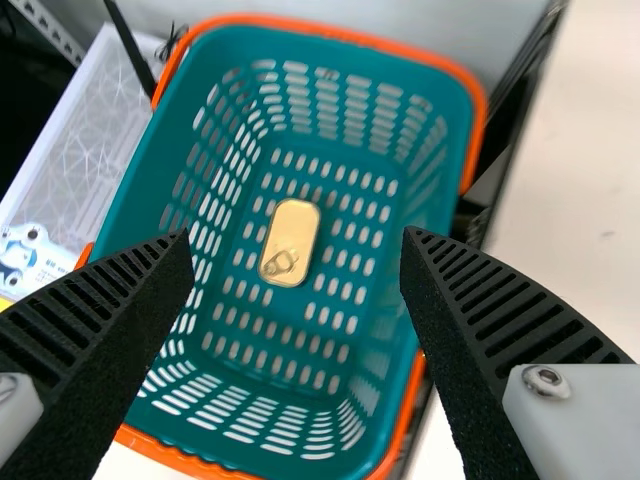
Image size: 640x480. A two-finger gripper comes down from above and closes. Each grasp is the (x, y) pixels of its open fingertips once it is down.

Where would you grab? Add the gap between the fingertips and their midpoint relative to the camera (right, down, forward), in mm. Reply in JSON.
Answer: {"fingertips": [[262, 240], [323, 253]], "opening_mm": 79, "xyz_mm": [-34, 16, 485]}

